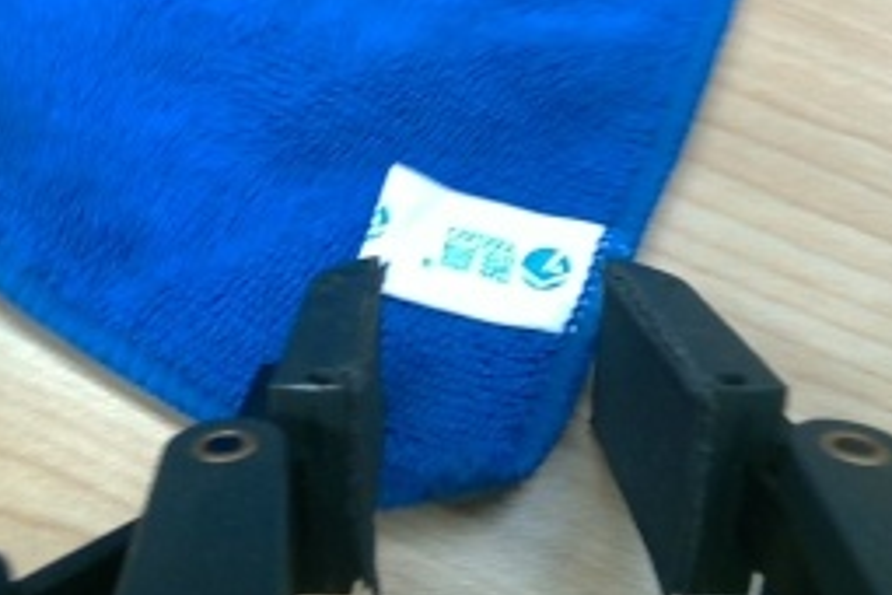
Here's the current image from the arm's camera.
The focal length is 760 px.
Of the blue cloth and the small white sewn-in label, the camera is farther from the blue cloth.
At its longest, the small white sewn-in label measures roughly 30 mm.
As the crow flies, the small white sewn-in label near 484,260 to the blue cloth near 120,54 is 72 mm.
